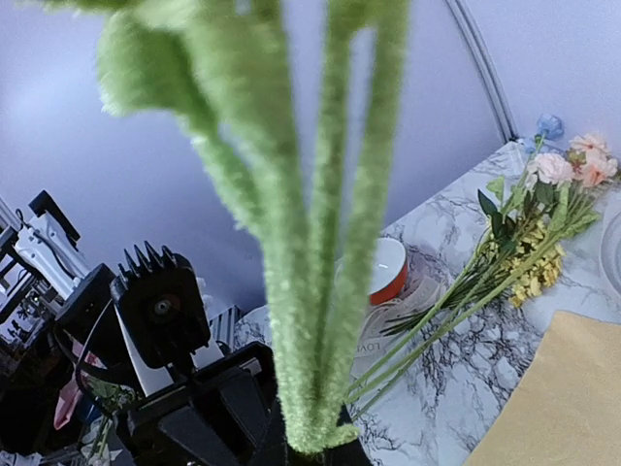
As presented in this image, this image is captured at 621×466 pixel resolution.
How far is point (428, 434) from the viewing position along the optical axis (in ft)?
0.95

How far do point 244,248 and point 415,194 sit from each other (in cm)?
37.5

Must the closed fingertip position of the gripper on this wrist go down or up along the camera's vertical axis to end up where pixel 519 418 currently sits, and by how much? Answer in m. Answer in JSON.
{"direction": "down", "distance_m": 0.130}

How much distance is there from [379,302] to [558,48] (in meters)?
0.49

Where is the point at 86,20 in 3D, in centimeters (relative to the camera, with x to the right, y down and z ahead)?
(-39.0, -37.9, 43.6)

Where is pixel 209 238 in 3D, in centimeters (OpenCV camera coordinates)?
(-18.7, 1.5, 65.4)

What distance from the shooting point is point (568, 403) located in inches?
8.59

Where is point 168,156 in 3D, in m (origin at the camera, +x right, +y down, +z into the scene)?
(-0.247, -0.136, 0.574)

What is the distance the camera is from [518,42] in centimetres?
43.4

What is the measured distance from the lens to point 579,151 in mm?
381

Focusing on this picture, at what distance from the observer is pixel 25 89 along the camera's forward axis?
0.46 meters

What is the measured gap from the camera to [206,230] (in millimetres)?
646

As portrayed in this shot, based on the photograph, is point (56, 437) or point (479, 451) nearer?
point (479, 451)

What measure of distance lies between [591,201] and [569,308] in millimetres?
176

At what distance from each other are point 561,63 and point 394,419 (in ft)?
1.86

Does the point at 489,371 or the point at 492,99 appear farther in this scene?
the point at 492,99

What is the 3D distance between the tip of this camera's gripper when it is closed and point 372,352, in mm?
363

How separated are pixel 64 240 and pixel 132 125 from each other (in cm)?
30.1

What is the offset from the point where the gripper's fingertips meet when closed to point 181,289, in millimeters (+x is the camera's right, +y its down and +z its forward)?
(-51, -27, 38)

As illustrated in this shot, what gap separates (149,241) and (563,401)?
0.71 metres

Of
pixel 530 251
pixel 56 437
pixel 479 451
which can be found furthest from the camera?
pixel 56 437

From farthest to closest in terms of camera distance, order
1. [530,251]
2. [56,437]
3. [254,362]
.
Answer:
[56,437] > [530,251] > [254,362]

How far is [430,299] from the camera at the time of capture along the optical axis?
43.6 cm

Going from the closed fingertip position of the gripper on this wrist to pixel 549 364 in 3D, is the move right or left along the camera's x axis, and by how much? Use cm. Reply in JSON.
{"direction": "right", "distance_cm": 25.3}

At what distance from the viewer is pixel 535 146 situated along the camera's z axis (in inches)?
20.81

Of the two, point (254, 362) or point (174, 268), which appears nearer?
point (174, 268)

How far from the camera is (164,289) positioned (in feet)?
0.42
